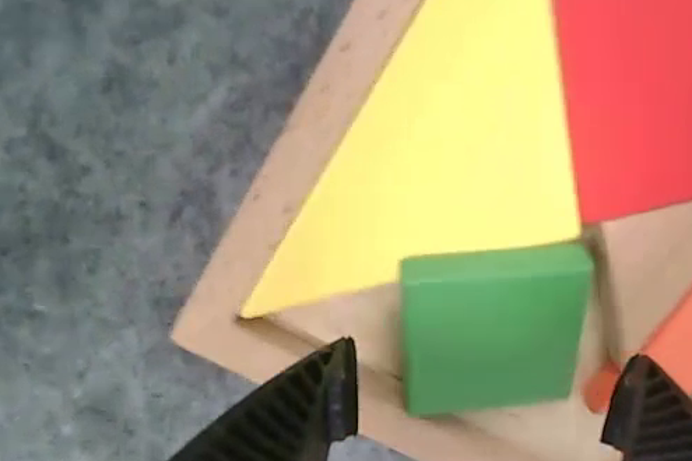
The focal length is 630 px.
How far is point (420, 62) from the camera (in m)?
0.108
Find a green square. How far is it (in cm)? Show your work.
Location: (496, 323)
Edge pixels: (402, 338), (584, 320)
Size in pixels = sqrt((584 - 402)**2 + (338 - 320)**2) = 183 px
True size ~ 3.6 cm
Depth = focal length * true size / size in pixels = 630 * 3.6 / 183 = 12.4 cm
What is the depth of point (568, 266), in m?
0.119
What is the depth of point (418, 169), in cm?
11.5
